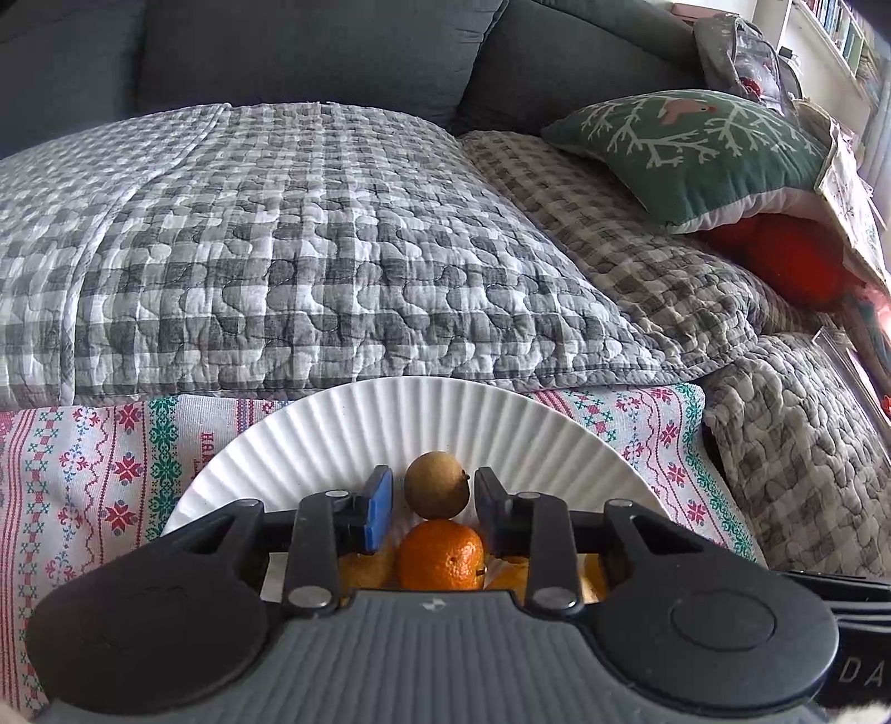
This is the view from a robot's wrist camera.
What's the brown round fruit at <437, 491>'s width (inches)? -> 0.9in
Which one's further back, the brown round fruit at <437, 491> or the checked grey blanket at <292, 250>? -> the checked grey blanket
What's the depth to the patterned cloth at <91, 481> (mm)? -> 142mm
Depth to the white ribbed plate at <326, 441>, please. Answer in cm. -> 16.3cm
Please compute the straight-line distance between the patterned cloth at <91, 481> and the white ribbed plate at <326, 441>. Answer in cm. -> 12.3cm
